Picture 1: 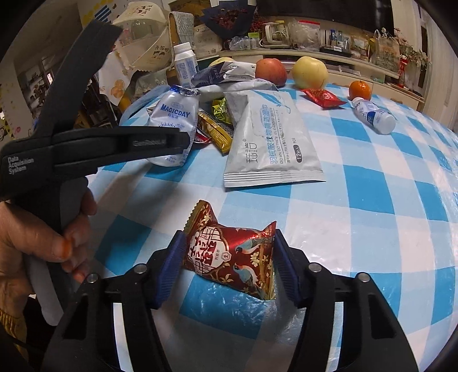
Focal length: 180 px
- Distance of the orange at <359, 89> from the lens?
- Roughly 233 mm.
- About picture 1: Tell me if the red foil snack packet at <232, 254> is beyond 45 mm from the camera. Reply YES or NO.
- YES.
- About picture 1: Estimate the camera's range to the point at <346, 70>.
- Roughly 870 mm.
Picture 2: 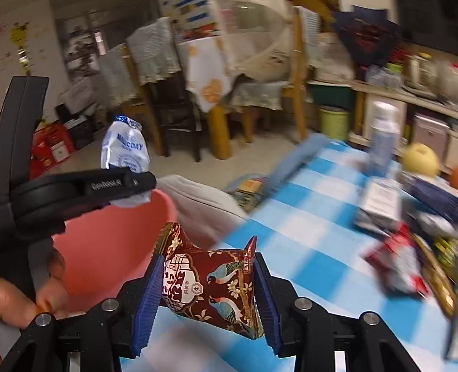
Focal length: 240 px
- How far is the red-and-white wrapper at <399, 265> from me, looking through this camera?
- Roughly 186 mm.
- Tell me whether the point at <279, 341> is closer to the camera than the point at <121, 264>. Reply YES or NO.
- YES.
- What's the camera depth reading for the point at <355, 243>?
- Roughly 268 mm.
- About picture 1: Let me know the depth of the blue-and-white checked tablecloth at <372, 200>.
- Roughly 127 mm.
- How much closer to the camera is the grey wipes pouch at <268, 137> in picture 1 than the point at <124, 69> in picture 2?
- 1166 mm.
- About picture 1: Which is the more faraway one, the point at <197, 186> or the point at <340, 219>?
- The point at <197, 186>.
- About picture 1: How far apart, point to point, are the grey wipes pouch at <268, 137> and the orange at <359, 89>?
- Roughly 267 mm.
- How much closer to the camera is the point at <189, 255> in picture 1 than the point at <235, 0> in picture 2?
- 805 mm.
